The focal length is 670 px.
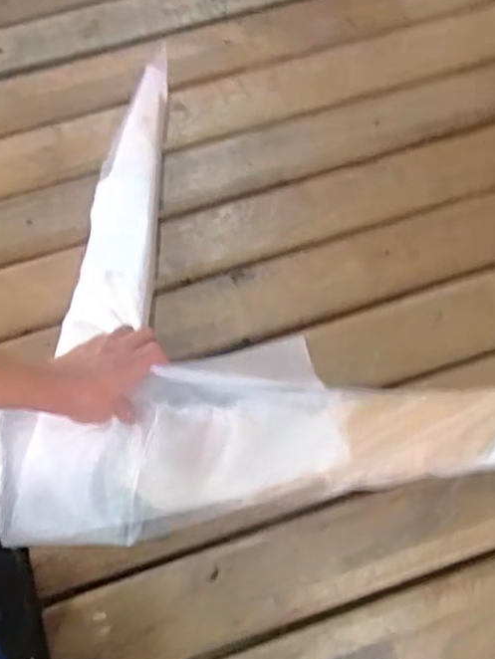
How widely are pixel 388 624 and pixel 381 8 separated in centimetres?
87.2

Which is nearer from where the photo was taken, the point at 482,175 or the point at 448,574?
the point at 448,574

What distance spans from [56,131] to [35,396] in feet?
1.66

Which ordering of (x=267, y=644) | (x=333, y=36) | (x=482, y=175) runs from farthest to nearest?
(x=333, y=36), (x=482, y=175), (x=267, y=644)

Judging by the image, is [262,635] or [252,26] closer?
[262,635]

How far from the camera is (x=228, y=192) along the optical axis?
89.9 centimetres

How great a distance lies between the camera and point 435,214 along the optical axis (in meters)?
0.88

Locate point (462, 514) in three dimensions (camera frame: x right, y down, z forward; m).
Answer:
(0.220, 0.191, 0.668)

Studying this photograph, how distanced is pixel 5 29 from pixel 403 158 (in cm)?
63.1

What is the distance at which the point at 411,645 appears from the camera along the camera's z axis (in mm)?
645

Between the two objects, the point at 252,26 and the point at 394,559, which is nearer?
the point at 394,559

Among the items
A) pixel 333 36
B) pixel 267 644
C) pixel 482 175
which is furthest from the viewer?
pixel 333 36

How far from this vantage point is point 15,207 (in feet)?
2.93

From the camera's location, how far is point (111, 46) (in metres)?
1.05

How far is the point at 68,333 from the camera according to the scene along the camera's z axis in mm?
746

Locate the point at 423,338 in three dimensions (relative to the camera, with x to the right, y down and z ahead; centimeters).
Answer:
(21.0, 1.5, 78.5)

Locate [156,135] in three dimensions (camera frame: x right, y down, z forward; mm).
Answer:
(-120, -255, 904)

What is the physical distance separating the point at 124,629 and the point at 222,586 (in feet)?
0.35

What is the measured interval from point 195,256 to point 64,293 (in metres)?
0.17

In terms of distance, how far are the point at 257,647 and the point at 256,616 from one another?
0.096 ft

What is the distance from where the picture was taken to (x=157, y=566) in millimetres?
687

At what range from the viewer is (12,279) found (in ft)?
2.81

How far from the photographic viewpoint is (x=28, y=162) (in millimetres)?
917
